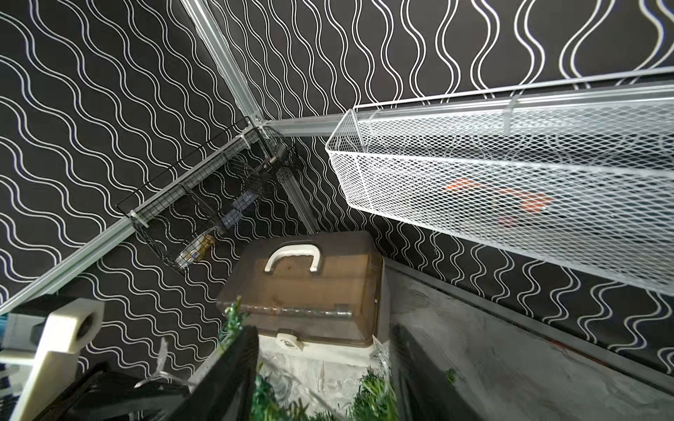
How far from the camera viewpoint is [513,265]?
42.9cm

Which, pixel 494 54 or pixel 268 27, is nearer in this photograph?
pixel 494 54

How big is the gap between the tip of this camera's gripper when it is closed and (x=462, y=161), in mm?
222

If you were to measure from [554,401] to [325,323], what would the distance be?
14.47 inches

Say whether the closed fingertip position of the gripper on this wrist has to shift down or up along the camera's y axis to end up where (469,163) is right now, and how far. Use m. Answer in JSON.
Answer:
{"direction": "up", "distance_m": 0.091}

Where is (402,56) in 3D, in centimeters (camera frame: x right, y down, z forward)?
(11.0, -20.5, 34.6)

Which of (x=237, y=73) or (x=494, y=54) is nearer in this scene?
(x=494, y=54)

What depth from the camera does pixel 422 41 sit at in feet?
1.04

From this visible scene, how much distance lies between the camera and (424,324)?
50.8 centimetres

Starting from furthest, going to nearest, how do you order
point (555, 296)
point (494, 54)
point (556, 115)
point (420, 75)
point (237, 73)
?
1. point (237, 73)
2. point (555, 296)
3. point (420, 75)
4. point (494, 54)
5. point (556, 115)

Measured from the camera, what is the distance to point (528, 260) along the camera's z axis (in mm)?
404

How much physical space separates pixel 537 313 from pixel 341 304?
39.2 centimetres

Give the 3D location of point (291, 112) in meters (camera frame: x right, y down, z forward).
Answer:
(-0.089, -0.215, 0.582)

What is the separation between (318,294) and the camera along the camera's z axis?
0.41 metres

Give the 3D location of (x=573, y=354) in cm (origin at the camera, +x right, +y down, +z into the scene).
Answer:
(40.9, 23.1, 39.1)

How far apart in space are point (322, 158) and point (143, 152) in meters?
0.40

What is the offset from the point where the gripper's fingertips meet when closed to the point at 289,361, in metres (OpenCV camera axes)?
(-0.089, 0.293, 0.464)

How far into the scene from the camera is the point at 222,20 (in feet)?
1.75

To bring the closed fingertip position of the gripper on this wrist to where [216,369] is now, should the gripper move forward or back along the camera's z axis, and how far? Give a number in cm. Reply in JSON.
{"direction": "back", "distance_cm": 2.7}

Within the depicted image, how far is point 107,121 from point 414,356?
63.1 cm

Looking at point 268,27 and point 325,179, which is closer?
point 268,27

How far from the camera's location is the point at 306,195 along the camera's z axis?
0.79 m

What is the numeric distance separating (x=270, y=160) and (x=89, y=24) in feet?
1.26

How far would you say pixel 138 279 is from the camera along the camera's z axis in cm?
54.6

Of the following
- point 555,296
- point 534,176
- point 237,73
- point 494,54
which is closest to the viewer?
point 534,176

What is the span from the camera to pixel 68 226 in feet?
1.47

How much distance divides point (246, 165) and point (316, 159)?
0.21m
